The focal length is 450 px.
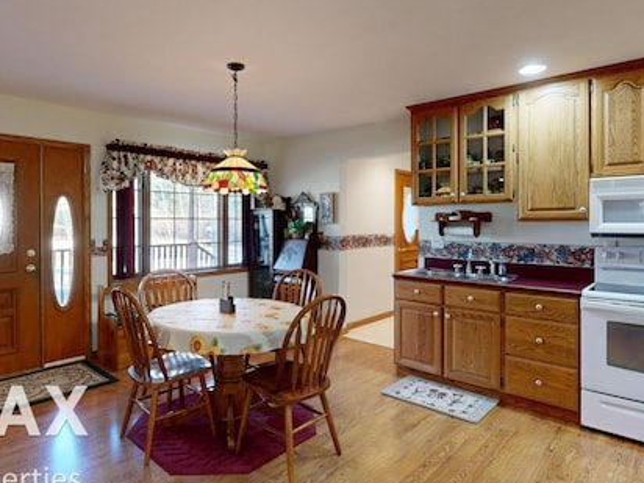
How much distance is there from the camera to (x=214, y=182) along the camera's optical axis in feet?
9.02

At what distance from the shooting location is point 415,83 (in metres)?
3.32

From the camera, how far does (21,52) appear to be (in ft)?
8.40

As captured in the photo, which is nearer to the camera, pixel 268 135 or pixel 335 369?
pixel 335 369

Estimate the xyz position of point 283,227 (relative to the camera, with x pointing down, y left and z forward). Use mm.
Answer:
(-170, 457, 5266)

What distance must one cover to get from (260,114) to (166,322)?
7.75 ft

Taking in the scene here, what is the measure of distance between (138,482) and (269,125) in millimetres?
3489

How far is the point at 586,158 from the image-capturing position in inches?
124

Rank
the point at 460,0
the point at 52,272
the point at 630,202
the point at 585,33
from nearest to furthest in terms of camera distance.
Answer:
the point at 460,0
the point at 585,33
the point at 630,202
the point at 52,272

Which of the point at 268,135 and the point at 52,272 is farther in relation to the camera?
the point at 268,135

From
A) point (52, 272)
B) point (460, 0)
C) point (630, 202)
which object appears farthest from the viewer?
point (52, 272)

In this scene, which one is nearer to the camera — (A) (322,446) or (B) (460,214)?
(A) (322,446)

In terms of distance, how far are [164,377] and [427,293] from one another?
6.86 ft

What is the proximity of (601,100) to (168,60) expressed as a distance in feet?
9.34

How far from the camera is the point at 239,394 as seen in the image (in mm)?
2890

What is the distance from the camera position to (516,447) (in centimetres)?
275

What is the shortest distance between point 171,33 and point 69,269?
2.55 meters

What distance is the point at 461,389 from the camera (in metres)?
3.58

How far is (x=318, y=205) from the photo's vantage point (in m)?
5.16

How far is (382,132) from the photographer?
4568mm

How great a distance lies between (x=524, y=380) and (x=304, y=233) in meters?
2.65

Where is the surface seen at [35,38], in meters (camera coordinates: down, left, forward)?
(-1.12, 1.58, 2.36)

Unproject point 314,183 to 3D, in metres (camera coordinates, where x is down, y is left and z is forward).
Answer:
(-0.67, 0.09, 5.20)
